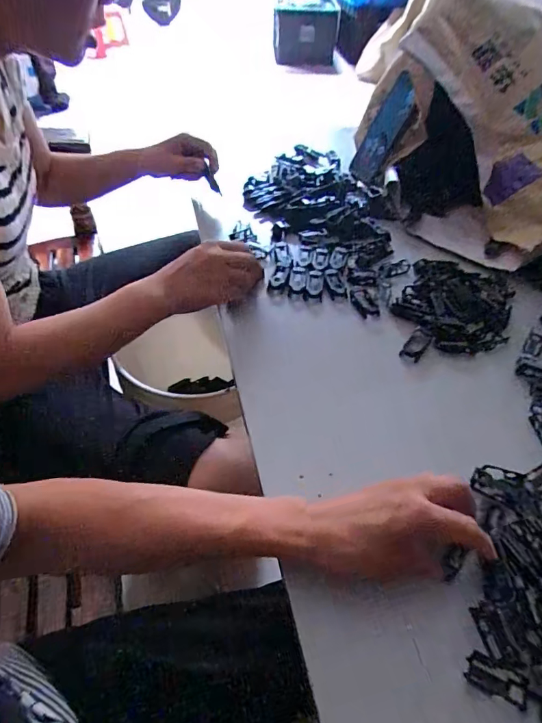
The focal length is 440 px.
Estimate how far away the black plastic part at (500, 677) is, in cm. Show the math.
Edge pixels: (467, 664), (528, 697)
True span ≈ 4.7 cm
Span in pixels = sqrt((528 - 467)^2 + (697 - 664)^2) = 69 px
Depth = focal length * true span / span in pixels = 440 * 4.7 / 69 = 30.0 cm
